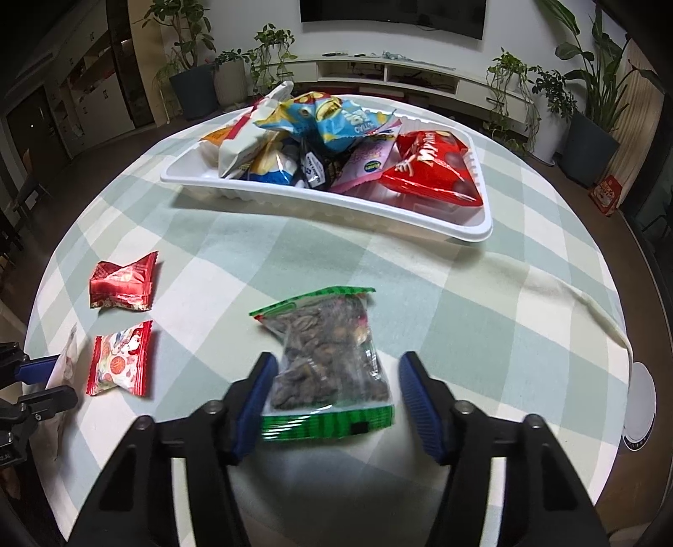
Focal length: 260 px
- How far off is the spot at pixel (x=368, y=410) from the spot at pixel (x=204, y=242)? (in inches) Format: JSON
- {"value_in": 6.3}
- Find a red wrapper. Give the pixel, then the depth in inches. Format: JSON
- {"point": [122, 282], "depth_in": 5.3}
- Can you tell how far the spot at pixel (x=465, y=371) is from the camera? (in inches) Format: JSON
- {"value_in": 4.7}
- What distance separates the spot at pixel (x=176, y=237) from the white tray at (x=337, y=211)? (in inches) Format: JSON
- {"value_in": 5.2}
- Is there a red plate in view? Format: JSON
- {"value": false}
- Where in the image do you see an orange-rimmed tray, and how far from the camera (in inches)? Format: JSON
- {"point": null, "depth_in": null}
